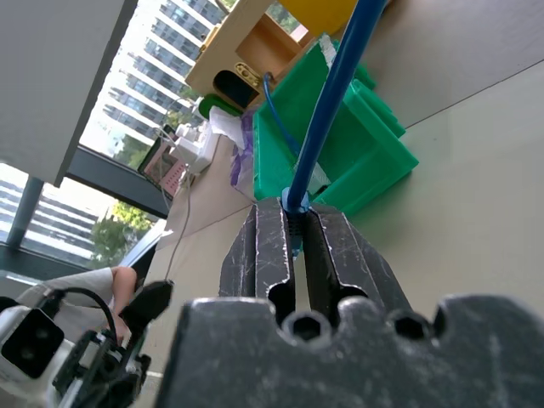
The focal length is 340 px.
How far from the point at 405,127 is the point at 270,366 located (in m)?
0.287

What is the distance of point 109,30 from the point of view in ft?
2.367

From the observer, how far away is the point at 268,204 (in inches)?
3.43

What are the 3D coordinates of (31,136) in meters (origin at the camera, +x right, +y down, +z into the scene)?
(-0.630, -0.184, 0.889)

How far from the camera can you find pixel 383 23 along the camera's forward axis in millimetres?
397

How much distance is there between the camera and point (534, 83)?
0.684 ft

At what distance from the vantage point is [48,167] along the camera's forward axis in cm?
96.1

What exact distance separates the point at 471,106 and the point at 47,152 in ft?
3.362

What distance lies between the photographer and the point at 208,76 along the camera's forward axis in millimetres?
524

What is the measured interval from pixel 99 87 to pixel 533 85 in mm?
859

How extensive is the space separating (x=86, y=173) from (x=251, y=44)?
782 mm

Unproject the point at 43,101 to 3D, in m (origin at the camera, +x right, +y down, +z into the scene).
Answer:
(-0.554, -0.257, 0.823)

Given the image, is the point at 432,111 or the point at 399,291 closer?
the point at 399,291

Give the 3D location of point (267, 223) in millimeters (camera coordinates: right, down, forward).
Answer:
(0, 4, 78)

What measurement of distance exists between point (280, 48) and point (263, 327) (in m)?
0.553

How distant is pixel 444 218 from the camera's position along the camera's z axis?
8.64 inches

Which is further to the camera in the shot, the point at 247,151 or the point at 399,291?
the point at 247,151

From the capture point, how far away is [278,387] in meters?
0.039

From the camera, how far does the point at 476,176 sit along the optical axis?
21.4 cm

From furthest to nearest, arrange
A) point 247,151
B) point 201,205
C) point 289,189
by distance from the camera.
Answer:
point 201,205
point 247,151
point 289,189

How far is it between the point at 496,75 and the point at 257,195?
19.9cm

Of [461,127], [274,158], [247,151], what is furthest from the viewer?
[247,151]

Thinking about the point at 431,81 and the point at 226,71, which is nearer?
the point at 431,81
